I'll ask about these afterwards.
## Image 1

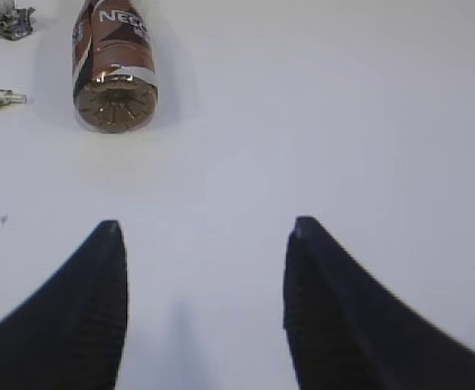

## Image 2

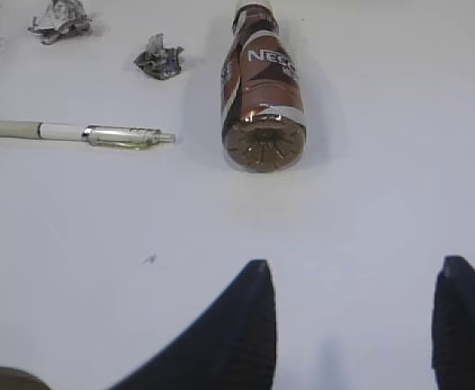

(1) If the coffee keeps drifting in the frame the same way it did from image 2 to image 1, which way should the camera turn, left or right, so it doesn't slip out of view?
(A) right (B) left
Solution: B
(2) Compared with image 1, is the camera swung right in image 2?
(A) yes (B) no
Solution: B
